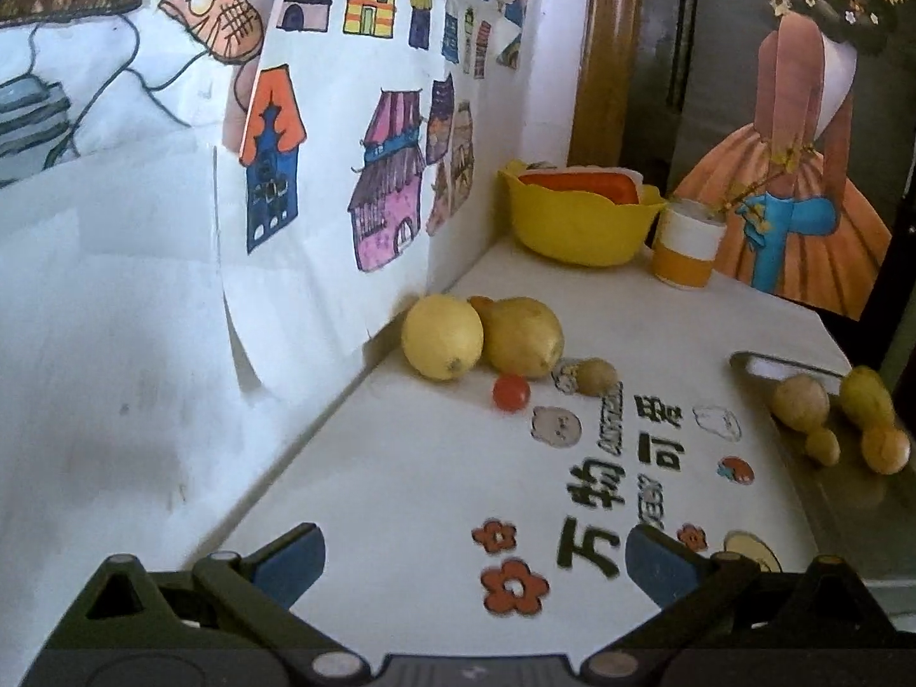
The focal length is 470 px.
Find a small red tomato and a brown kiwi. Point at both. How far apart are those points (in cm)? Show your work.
Small red tomato: at (512, 393), depth ≈ 30.0 cm
Brown kiwi: at (598, 375), depth ≈ 32.1 cm
Offset in the image plane ≈ 6.4 cm
Depth offset = 32.1 − 30.0 = 2.1 cm
Straight-line distance = √(offset in the image plane² + depth offset²) = √(6.4² + 2.1²) = 6.7 cm
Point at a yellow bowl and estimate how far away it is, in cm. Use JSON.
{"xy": [576, 223], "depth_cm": 47.9}
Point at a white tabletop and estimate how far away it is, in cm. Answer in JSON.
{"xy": [407, 482], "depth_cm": 24.8}
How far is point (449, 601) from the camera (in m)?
0.194
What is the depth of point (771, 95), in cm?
62.5
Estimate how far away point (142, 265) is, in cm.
12.5
